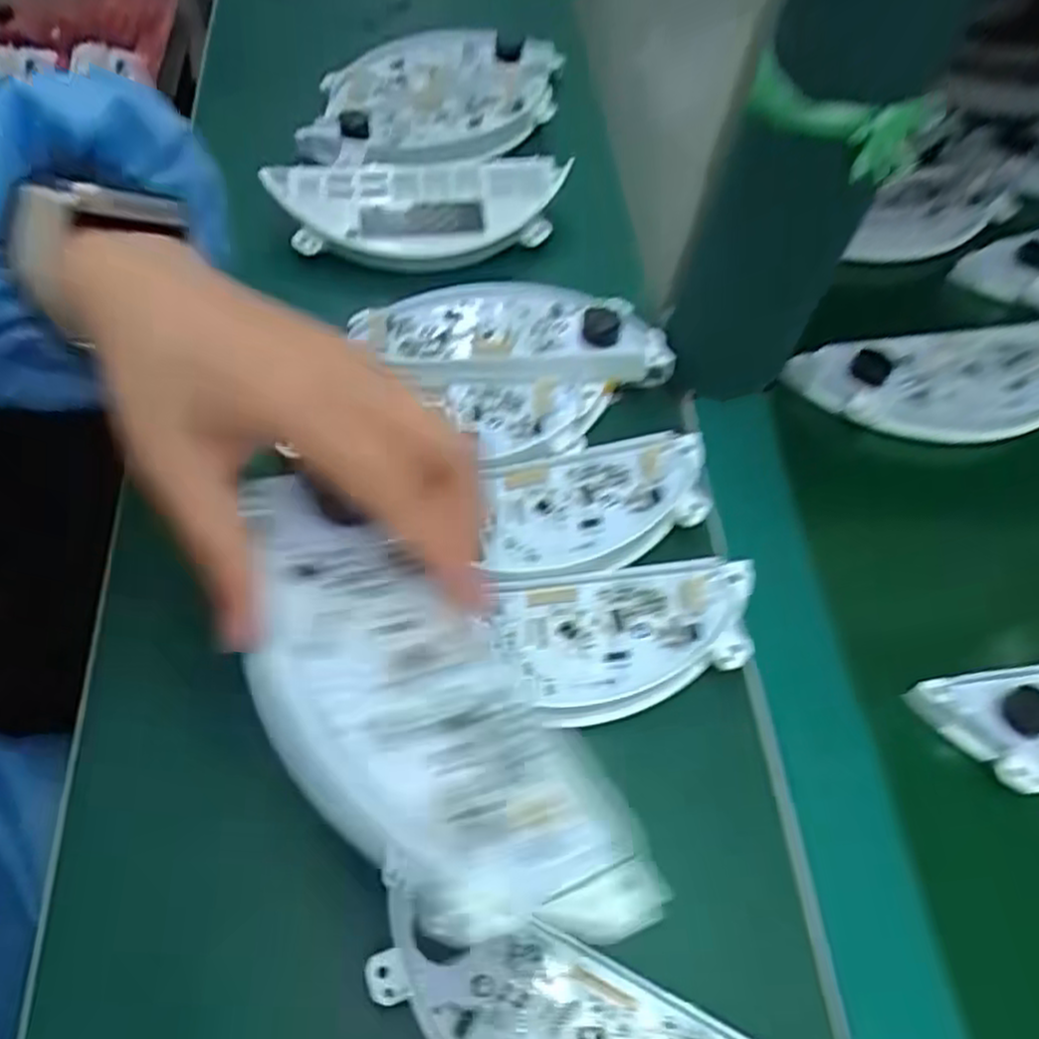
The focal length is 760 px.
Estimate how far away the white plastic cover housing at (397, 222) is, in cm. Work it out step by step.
Endpoints: (260, 184), (570, 174)
Actual size: about 19.0 cm
Apparent size = sqrt((570 - 260)^2 + (184 - 174)^2) = 310 px
Depth = focal length * actual size / apparent size = 760 * 19.0 / 310 = 46.6 cm
